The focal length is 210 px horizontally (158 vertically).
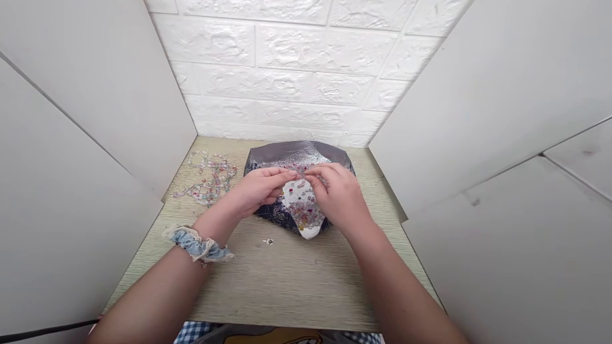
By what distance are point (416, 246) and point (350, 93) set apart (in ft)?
1.12

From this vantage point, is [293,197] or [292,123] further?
[292,123]

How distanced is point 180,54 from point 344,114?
0.31 m

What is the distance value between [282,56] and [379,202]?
35.9cm

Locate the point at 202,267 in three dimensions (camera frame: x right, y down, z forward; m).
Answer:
(-0.113, 0.139, 0.230)

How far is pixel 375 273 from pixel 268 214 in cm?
16.4

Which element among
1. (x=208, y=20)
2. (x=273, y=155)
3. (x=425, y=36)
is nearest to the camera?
(x=208, y=20)

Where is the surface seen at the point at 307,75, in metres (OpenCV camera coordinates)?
(0.002, -0.210, 0.339)

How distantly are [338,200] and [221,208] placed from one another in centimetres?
14.1

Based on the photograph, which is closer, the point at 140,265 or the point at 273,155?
the point at 140,265

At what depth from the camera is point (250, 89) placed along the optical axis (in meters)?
0.36

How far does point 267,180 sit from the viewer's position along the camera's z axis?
10.58 inches

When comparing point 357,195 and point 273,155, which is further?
point 273,155

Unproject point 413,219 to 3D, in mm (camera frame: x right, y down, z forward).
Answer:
(165, 97, 368)

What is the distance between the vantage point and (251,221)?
1.104ft

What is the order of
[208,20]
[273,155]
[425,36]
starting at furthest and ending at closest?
1. [273,155]
2. [425,36]
3. [208,20]

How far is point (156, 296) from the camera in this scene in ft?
0.66

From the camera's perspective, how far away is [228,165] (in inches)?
15.98

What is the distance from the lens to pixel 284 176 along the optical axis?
0.28 m

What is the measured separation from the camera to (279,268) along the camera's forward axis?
0.30 metres

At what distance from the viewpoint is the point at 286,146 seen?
417 mm

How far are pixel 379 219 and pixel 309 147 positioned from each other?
0.21 meters

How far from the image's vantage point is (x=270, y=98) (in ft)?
1.23
